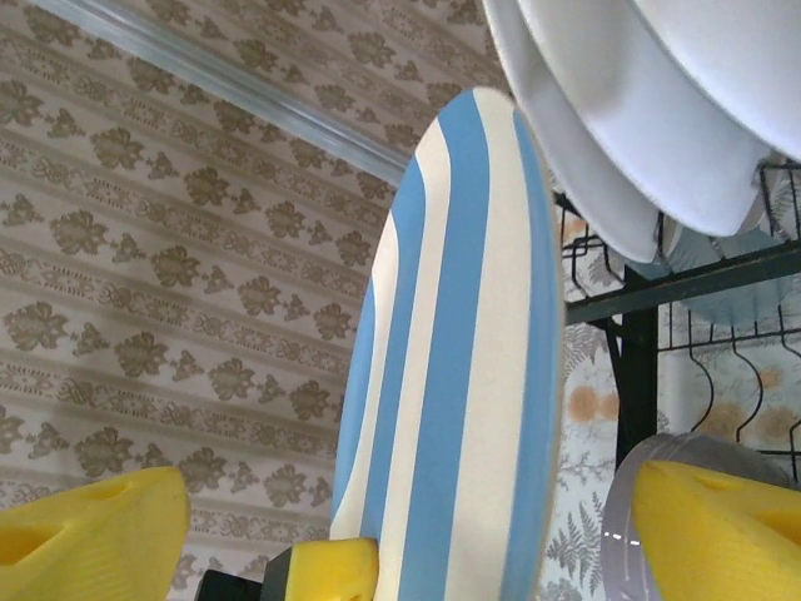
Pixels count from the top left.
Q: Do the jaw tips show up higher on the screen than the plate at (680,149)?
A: no
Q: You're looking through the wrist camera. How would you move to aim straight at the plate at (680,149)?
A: 90mm to the right and 49mm up
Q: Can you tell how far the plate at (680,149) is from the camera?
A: 159mm
